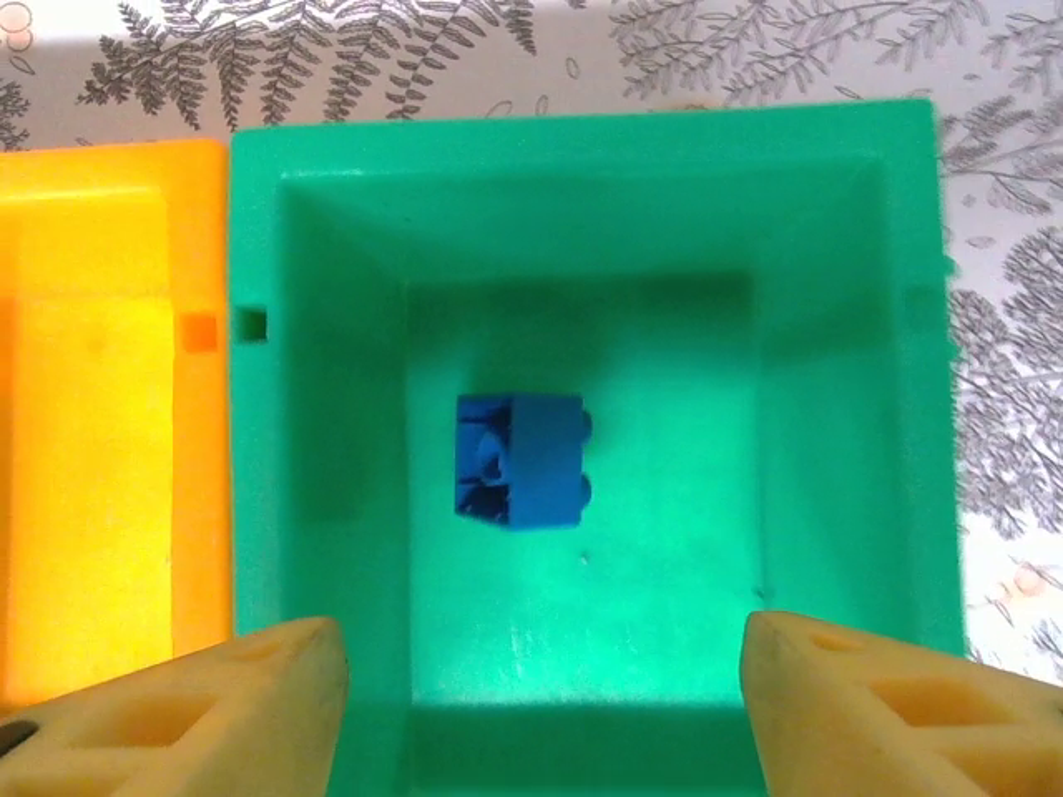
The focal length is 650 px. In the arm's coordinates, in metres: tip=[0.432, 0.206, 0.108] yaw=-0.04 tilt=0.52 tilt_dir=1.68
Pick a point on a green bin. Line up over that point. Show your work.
Green bin: pixel (666, 583)
Going straight down, the gripper lands at: (567, 550)
Error right in the image ≈ 0.027 m
Error up in the image ≈ -0.009 m
Image right, in the arm's axes = (cos(yaw), sin(yaw)) = (cos(-0.04), sin(-0.04)) = (0.999, -0.040)
Image up, in the arm's axes = (-sin(yaw), cos(yaw)) = (0.040, 0.999)
Move = error right * image right + error up * image up = 0.027 * (0.999, -0.040) + (-0.009) * (0.040, 0.999) = (0.027, -0.010) m
Target = tip + move = (0.432, 0.206) + (0.027, -0.010) = (0.459, 0.196) m
Length of the move = sqrt(0.027^2 + (-0.010)^2) = 0.029 m
Already lined up (within 0.02 m)? 0.029 >= 0.02, so no
